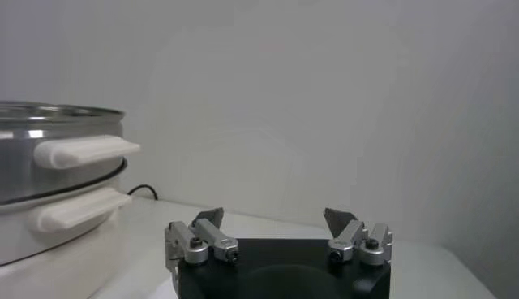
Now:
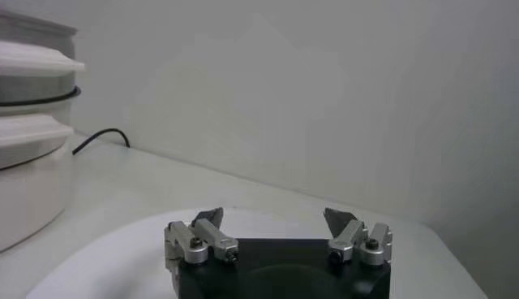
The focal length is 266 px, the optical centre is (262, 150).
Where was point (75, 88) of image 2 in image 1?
[123, 159]
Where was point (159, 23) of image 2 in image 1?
[179, 90]
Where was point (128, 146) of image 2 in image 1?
[156, 199]
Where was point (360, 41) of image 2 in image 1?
[355, 88]
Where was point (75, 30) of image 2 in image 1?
[123, 114]
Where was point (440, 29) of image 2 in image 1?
[423, 72]
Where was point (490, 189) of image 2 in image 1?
[496, 207]
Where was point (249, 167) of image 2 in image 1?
[269, 208]
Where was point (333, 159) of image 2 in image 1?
[346, 193]
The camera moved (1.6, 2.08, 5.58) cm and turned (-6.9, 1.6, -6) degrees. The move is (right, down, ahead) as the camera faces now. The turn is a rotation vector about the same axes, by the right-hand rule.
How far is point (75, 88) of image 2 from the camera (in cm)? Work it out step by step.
Match in image 1: (123, 159)
Lens distortion: small
With the camera's turn undone = (123, 159) rotated by (6.9, -1.6, 6) degrees = (114, 112)
Disparity in x = 114 − 75 = 39 px
Pixels from centre = 114 − 262 = -148 px
Depth = (focal length × move right − pixels from centre × move ahead) ÷ disparity = (266 × 1.6 − (-148) × 5.58) ÷ 39 = (425.6 − (-825.84)) ÷ 39 = 1251.44 ÷ 39 = 32.1 cm
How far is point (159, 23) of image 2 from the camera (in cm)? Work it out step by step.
Match in image 1: (179, 90)
Lens distortion: small
With the camera's turn undone = (179, 90) rotated by (6.9, -1.6, 6) degrees = (176, 45)
Disparity in y = 45 − 23 = 22 px
Pixels from centre = 45 − 150 = -105 px
Depth = (focal length × move down − pixels from centre × move ahead) ÷ disparity = (266 × 2.08 − (-105) × 5.58) ÷ 22 = (553.28 − (-585.9)) ÷ 22 = 1139.18 ÷ 22 = 51.8 cm
